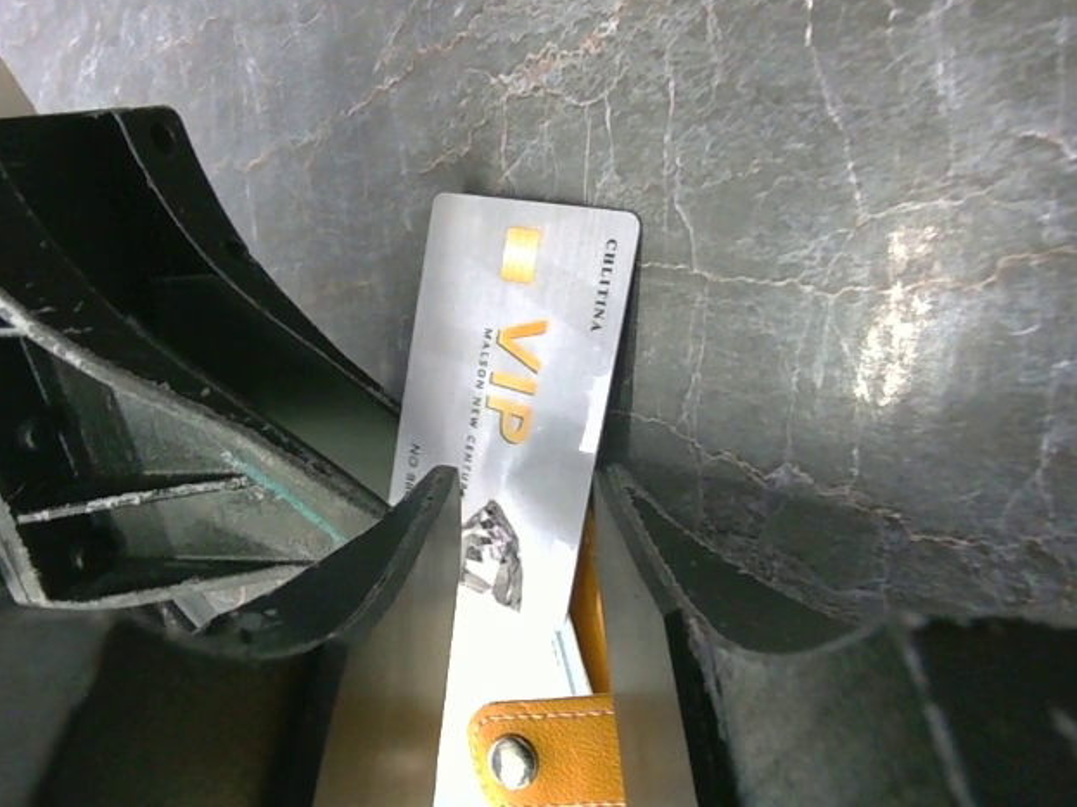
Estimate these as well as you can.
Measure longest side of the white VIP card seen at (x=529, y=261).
87 mm

